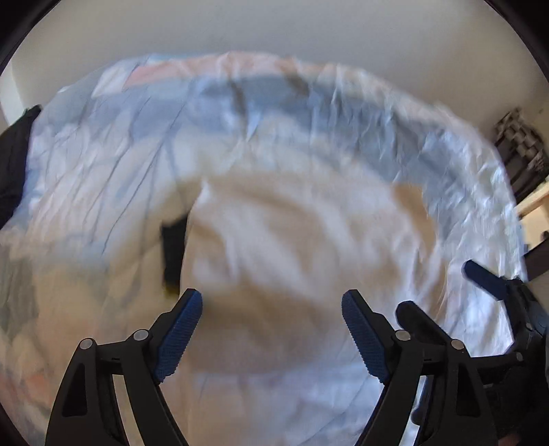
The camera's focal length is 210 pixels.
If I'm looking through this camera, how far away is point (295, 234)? approx. 0.152m
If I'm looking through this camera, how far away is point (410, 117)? approx. 0.243m
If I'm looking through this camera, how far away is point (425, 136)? approx. 0.245m
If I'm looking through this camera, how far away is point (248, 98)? approx. 0.217m
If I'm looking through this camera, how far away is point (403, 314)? approx. 0.102m
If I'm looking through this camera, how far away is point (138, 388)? approx. 0.041m
